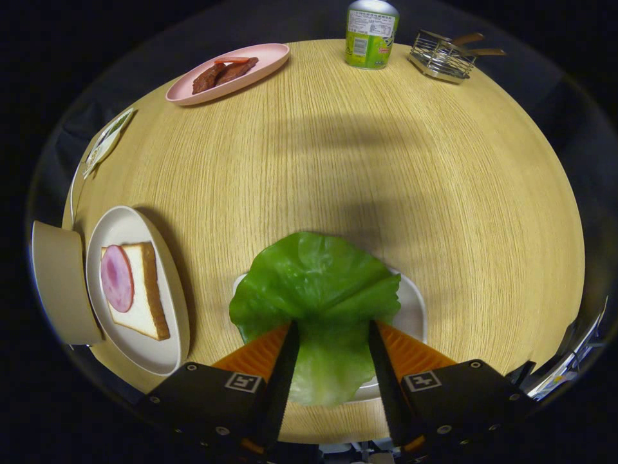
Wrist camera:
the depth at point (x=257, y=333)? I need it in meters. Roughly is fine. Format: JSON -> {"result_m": 0.14}
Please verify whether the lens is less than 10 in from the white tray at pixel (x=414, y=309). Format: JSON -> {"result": true}
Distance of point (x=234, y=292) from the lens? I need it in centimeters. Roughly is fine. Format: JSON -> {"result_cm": 16}
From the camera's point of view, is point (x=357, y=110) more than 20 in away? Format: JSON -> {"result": false}
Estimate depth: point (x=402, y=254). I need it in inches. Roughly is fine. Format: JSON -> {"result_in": 6}
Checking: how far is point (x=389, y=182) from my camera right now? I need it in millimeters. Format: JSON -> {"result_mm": 161}
